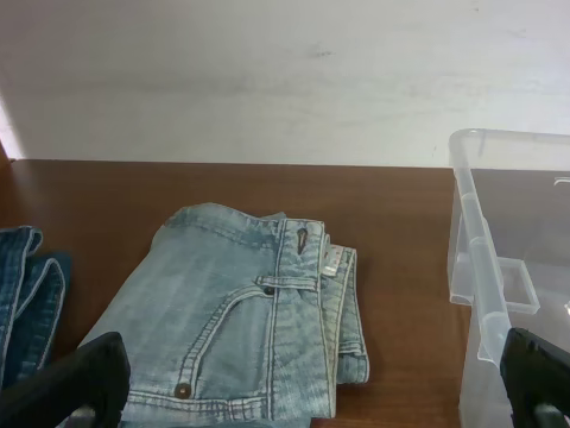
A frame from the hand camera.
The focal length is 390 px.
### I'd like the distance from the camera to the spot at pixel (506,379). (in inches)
3.5 inches

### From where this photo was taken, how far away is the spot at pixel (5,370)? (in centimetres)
26.9 centimetres

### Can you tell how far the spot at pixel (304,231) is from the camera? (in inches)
14.4 inches

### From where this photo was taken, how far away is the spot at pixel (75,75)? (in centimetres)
62.5 centimetres

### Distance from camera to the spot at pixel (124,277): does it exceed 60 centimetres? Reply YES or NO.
NO

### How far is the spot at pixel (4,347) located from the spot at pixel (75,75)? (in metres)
0.484 metres

